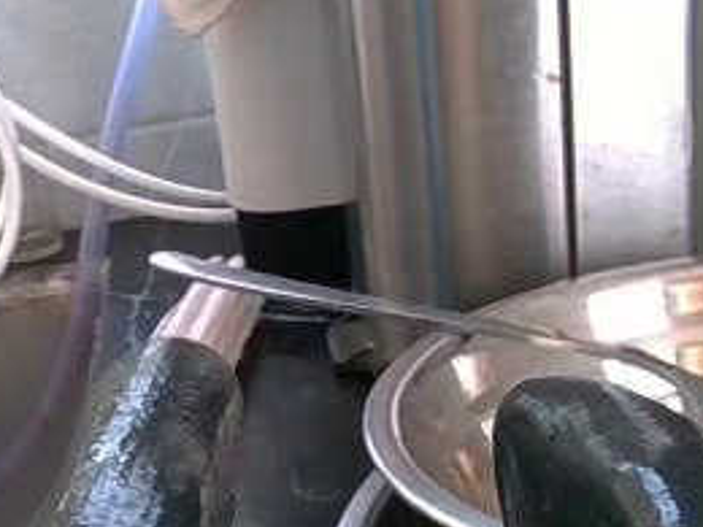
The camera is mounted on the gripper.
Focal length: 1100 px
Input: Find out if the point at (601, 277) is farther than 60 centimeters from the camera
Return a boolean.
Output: false
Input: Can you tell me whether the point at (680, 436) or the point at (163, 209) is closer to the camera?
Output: the point at (680, 436)
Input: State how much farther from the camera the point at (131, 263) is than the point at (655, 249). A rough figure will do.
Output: 17 centimeters
